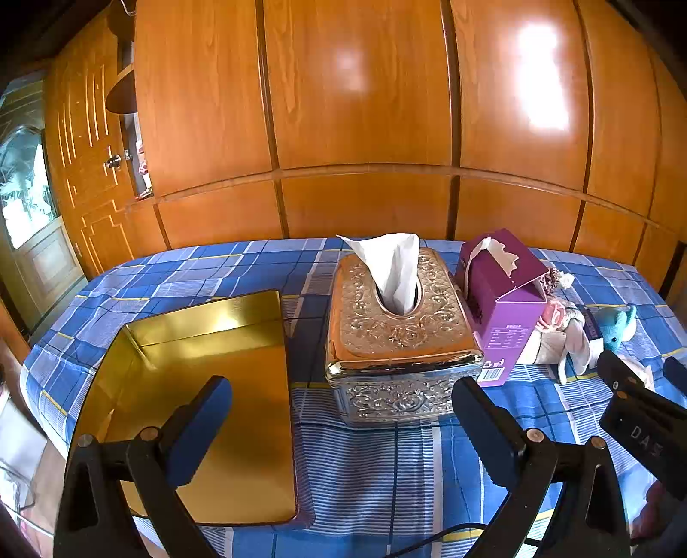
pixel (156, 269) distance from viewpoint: 56.0cm.
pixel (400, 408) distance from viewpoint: 19.6cm.
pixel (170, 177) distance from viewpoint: 52.8cm.
